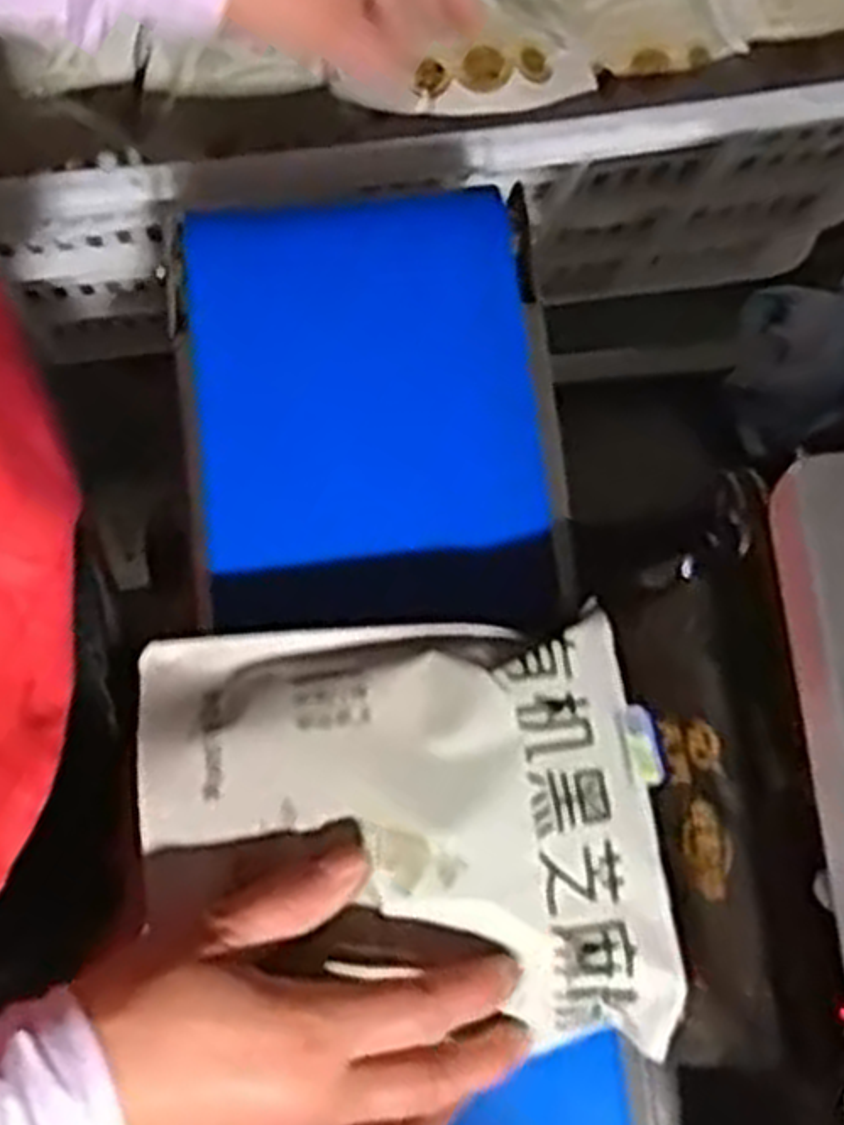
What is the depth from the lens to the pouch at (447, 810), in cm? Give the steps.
Edge pixels: (140, 834), (658, 834)
True size across the view ~ 17.7 cm
Apparent size = 658 - 140 = 518 px
Focal length ~ 1340 px
Distance from the camera = focal length * true size / apparent size = 1340 * 17.7 / 518 = 45.8 cm
